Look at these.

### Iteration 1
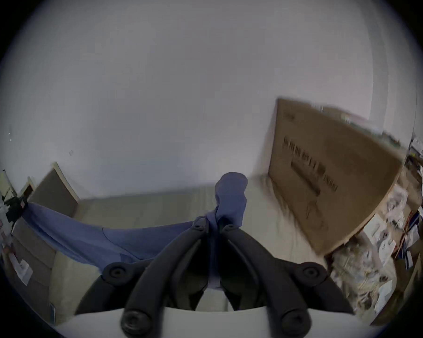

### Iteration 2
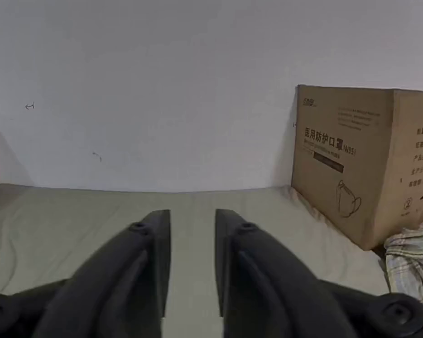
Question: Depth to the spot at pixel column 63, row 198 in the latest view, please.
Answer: about 99 centimeters

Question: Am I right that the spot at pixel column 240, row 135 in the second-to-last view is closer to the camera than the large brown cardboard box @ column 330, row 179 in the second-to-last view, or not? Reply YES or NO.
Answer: NO

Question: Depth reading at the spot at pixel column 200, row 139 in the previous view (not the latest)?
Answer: about 64 centimeters

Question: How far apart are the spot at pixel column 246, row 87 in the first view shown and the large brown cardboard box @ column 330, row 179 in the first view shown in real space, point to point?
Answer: about 50 centimeters

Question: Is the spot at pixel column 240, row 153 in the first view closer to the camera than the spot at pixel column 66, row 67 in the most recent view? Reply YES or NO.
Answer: YES

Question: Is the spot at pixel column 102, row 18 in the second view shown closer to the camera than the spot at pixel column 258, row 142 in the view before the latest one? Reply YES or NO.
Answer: NO

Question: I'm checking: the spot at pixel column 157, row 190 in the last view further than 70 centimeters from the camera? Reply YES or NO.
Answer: YES

